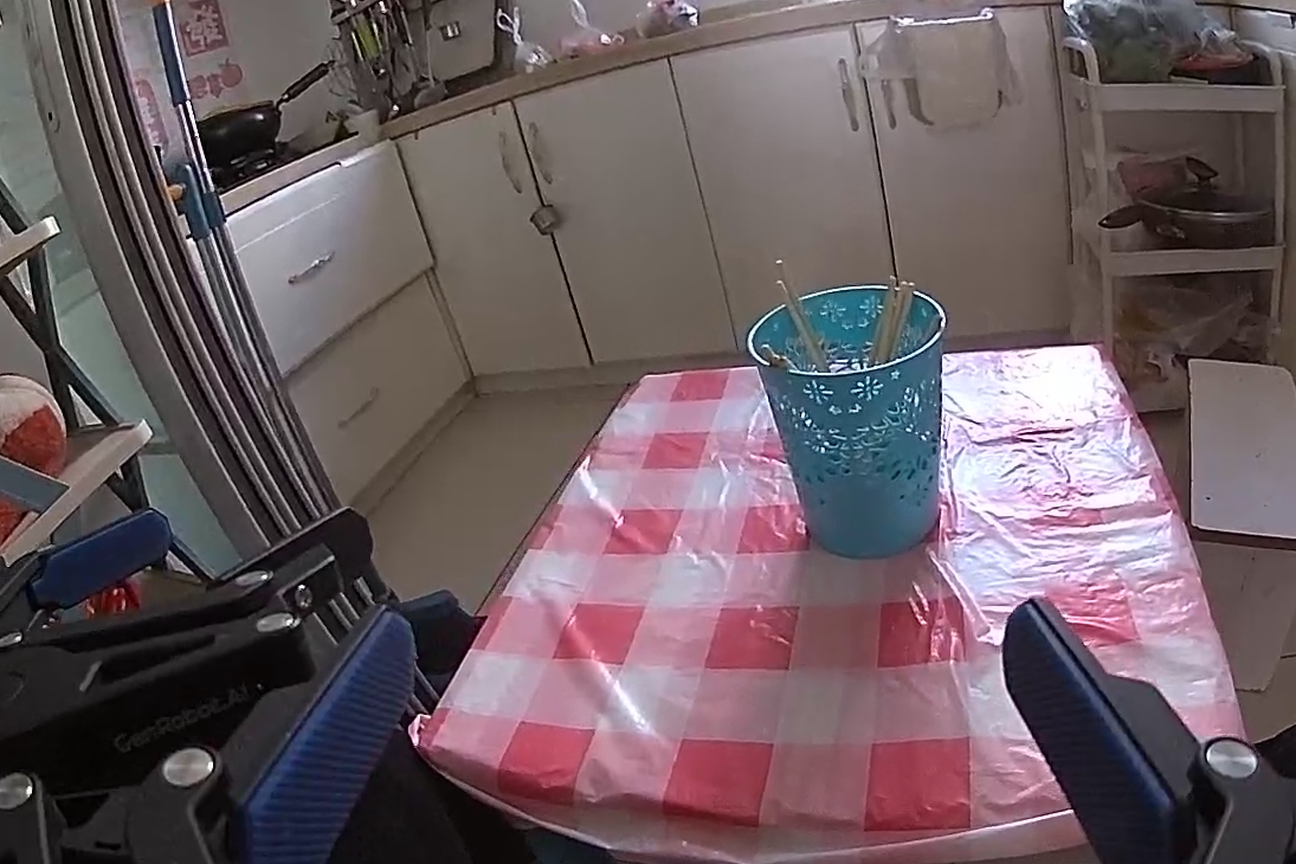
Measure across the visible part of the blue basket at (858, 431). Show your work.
Real size: about 19.5 cm
Edges: (846, 289), (846, 556)
Apparent size = 556 - 289 = 267 px
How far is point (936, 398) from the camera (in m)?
0.459
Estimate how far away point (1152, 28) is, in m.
0.843
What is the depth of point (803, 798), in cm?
34.6
